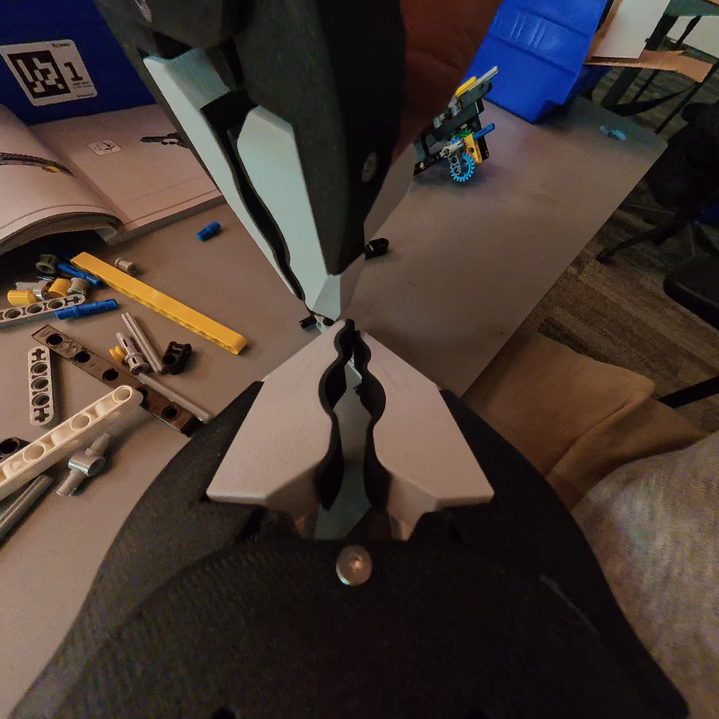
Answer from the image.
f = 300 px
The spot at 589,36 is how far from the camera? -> 0.288 meters.
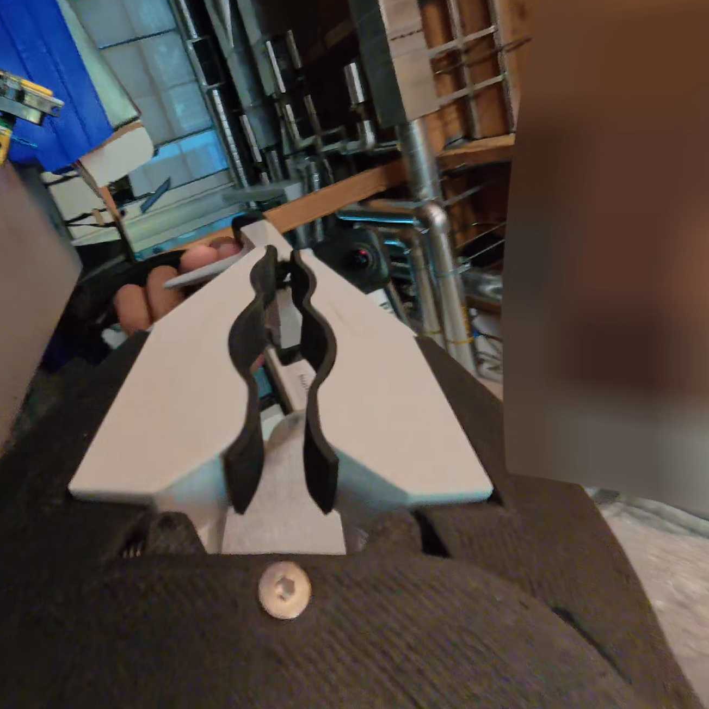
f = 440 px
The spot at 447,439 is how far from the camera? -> 0.078 meters.
